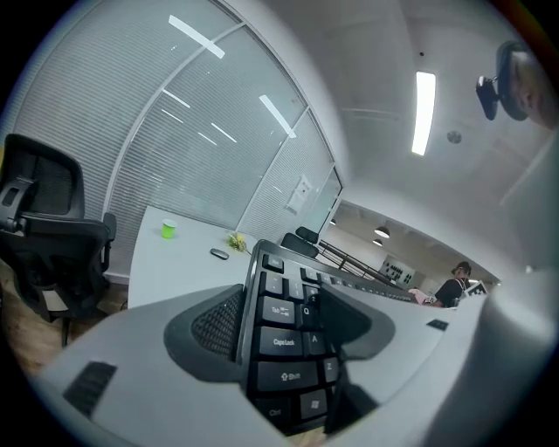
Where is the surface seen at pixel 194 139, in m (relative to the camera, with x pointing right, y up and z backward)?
(-0.456, 0.439, -0.552)

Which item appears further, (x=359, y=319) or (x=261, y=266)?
(x=261, y=266)

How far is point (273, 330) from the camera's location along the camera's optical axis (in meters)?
0.07

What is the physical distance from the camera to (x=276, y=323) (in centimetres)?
6.9

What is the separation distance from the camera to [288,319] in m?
0.07

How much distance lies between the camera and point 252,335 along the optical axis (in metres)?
0.06

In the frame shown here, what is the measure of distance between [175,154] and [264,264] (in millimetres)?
796

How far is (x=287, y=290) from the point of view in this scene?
91mm

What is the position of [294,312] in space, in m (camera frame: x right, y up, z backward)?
(0.009, -0.062, -0.079)

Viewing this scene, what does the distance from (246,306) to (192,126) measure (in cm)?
82.7

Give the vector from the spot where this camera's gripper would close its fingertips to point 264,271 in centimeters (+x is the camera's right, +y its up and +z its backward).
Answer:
(-2.1, 1.4, 0.8)

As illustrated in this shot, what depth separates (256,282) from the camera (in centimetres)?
9.3

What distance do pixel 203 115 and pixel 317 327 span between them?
2.926ft

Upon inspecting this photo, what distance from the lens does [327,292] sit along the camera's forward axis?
0.254ft

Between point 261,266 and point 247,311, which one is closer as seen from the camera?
point 247,311

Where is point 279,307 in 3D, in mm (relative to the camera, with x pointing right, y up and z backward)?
(-1, -56, -78)

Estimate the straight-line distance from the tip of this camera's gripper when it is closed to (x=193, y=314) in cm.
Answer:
8.1

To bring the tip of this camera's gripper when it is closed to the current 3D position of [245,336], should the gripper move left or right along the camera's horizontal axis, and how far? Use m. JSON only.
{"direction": "left", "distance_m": 0.028}

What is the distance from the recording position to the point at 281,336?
0.209 ft

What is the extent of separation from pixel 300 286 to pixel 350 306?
4.5cm

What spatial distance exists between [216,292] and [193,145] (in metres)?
0.79

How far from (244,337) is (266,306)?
23mm

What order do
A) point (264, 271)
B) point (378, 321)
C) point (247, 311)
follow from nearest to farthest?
point (378, 321)
point (247, 311)
point (264, 271)

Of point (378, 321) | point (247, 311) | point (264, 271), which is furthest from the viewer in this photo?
point (264, 271)

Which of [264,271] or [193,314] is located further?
[264,271]

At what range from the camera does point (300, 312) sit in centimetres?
7.9
